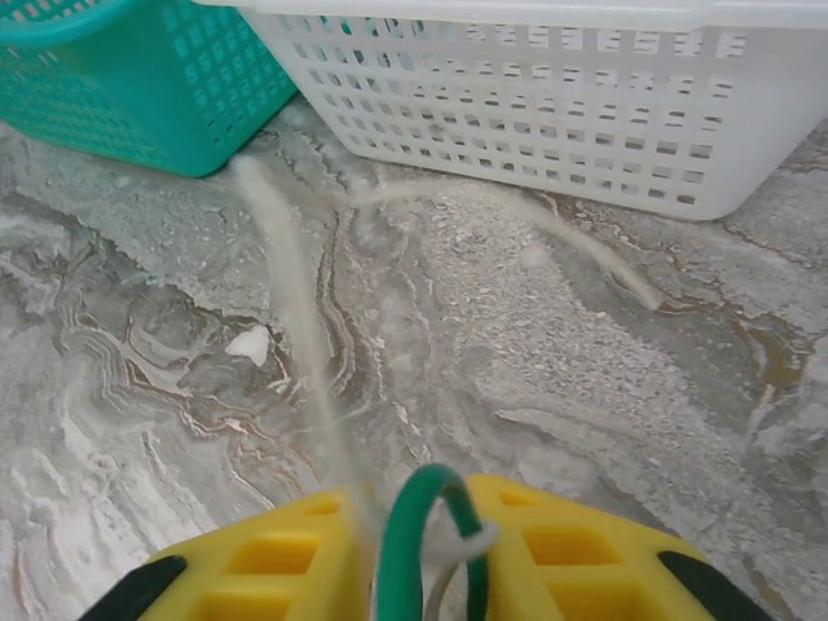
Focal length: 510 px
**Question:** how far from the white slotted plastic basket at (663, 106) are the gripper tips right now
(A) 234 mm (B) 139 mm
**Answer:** (B) 139 mm

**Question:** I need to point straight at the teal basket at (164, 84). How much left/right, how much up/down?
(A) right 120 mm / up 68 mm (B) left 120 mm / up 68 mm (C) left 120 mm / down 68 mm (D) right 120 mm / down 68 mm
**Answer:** (B) left 120 mm / up 68 mm

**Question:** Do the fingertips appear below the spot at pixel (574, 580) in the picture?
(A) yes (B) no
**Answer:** (B) no

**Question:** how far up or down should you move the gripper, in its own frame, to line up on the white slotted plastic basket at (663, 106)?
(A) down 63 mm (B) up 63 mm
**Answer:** (B) up 63 mm

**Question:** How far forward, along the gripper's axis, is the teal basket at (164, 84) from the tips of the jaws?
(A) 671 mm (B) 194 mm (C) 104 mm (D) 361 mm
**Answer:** (B) 194 mm

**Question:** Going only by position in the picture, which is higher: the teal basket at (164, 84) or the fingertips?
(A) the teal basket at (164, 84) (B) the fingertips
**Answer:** (A) the teal basket at (164, 84)

